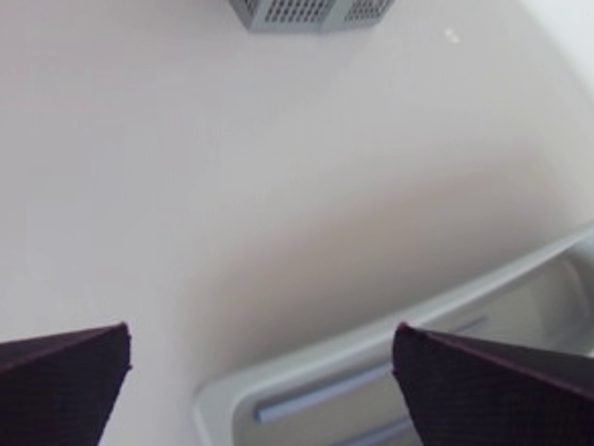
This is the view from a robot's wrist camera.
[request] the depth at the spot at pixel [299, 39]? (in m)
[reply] 0.360 m
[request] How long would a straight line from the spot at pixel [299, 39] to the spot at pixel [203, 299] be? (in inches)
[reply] 9.1 in
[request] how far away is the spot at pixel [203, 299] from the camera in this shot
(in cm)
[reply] 24.1 cm
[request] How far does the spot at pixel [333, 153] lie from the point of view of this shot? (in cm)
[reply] 31.9 cm
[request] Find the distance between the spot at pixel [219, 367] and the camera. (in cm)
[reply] 22.8 cm
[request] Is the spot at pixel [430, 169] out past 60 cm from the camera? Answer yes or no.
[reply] no
